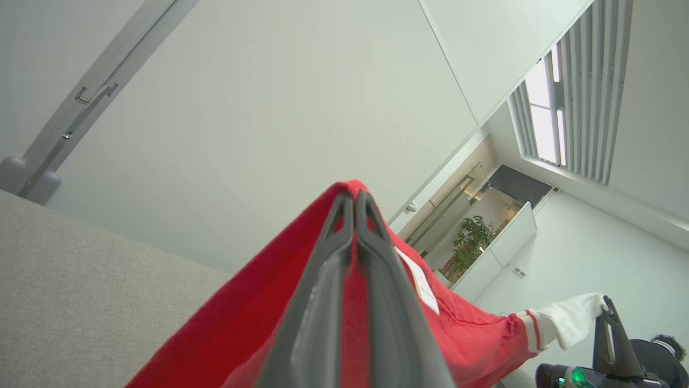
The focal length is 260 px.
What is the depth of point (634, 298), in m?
2.40
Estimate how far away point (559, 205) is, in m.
3.15
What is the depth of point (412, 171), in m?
1.01
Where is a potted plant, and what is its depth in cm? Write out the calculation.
Pixel: (475, 229)
Edge pixels: (453, 259), (484, 221)
Size in the image = sqrt((484 - 453)^2 + (259 - 221)^2) = 49 px
Real size ≈ 74.6 cm
Depth = focal length * real size / size in the image = 260 * 74.6 / 49 = 395.8 cm
